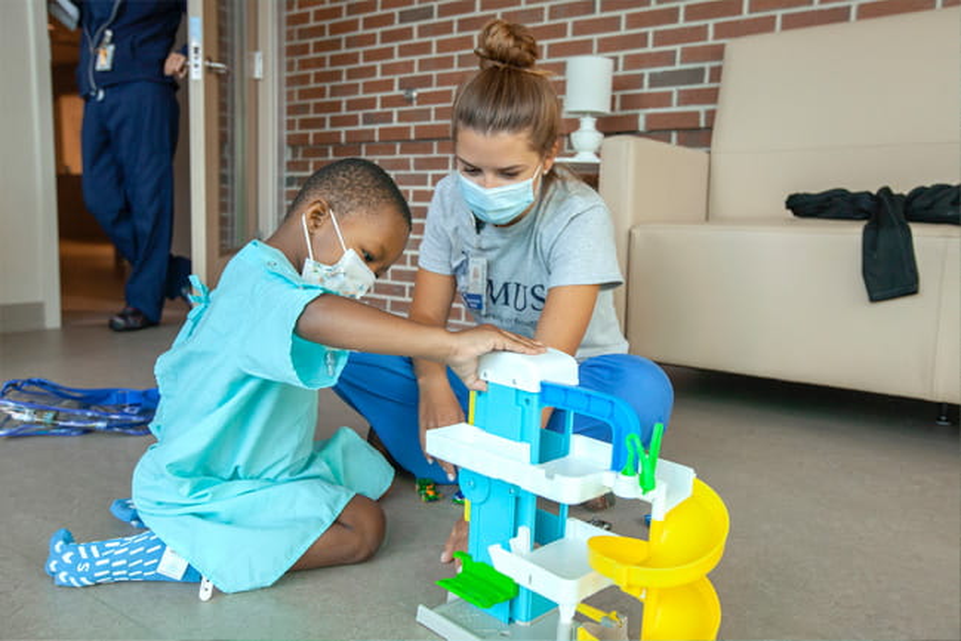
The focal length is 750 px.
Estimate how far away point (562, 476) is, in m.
0.787
